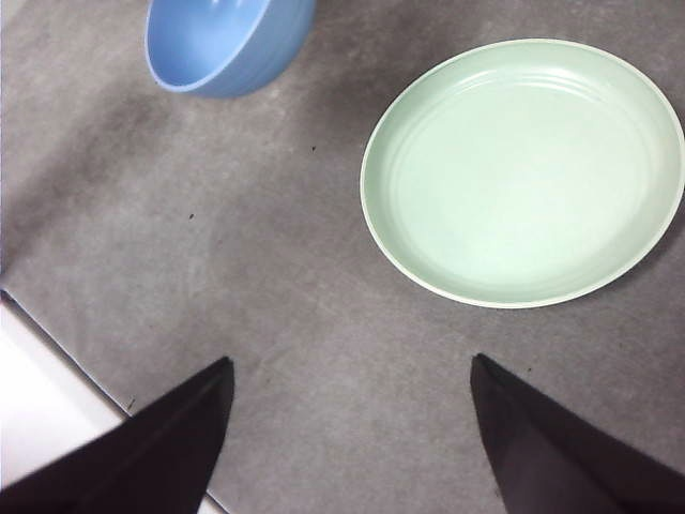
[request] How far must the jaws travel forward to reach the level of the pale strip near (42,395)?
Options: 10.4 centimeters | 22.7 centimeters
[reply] 22.7 centimeters
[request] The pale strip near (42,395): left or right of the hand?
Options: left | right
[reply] left
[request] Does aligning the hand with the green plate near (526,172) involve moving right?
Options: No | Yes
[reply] Yes
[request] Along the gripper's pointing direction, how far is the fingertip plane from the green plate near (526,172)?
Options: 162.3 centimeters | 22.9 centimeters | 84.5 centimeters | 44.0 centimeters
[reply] 22.9 centimeters
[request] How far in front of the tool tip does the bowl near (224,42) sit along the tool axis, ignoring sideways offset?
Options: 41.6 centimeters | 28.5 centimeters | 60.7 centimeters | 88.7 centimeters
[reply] 28.5 centimeters
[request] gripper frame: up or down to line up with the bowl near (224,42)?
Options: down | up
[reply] up
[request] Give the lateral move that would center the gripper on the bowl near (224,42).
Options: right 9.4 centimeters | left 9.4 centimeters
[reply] left 9.4 centimeters
